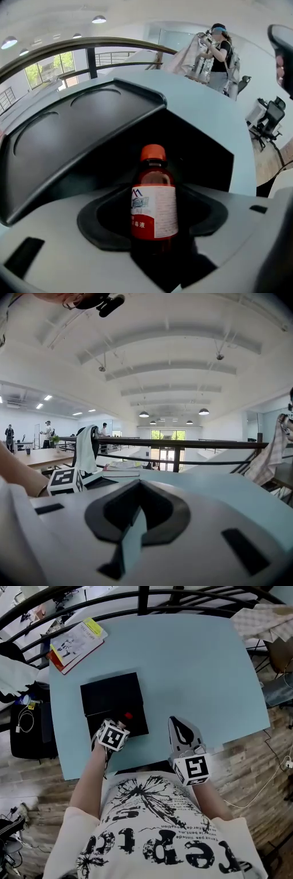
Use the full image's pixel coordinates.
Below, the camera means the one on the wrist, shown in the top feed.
Estimate the distance from the camera to the small bottle seen at (155, 200). -> about 0.073 m
Depth of point (141, 87) from the viewer? -> about 0.142 m
Of the two, point (153, 212) and point (128, 108), which one is farther back? -> point (128, 108)
How far back from the lens is point (133, 96)? -> about 0.138 m
What's the camera's distance to point (154, 207)? -> about 0.071 m
